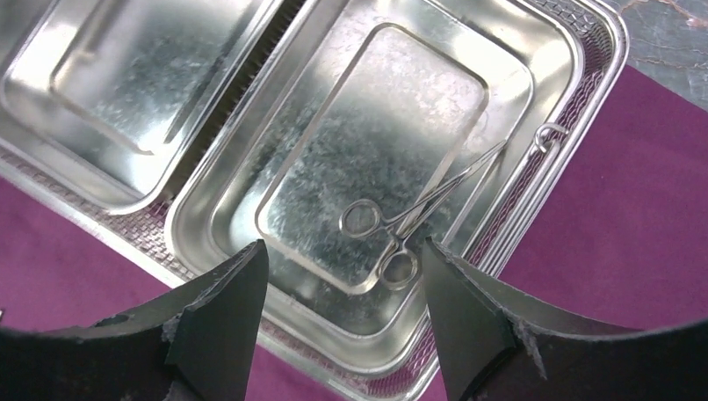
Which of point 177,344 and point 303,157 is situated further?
point 303,157

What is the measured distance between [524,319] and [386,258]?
0.607 ft

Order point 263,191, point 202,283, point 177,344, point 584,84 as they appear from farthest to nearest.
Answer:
1. point 263,191
2. point 584,84
3. point 202,283
4. point 177,344

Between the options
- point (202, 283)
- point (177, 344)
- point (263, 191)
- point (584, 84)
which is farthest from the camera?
point (263, 191)

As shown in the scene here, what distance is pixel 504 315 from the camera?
0.255 feet

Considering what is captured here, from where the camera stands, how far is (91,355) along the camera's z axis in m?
0.046

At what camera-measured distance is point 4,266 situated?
0.255m

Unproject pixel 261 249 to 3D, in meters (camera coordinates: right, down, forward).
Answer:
(-0.034, 0.018, 0.136)

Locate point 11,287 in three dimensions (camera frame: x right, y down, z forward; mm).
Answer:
(-236, 60, 255)

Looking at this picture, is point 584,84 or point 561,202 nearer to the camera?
point 584,84

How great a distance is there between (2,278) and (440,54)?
33.9 centimetres

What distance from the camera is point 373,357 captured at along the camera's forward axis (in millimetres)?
228

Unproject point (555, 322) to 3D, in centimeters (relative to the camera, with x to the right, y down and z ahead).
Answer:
(3.9, 2.3, 7.3)

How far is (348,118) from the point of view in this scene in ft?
0.852

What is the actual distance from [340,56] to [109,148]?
6.65 inches

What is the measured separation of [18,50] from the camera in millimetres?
254

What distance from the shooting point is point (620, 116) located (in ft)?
0.900

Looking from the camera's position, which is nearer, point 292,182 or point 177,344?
point 177,344

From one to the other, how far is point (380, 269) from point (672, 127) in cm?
23.3

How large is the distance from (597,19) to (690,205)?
16.1cm

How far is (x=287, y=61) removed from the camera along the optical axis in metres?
0.244

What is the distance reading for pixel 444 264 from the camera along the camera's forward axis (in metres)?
0.116

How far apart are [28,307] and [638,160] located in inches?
17.36
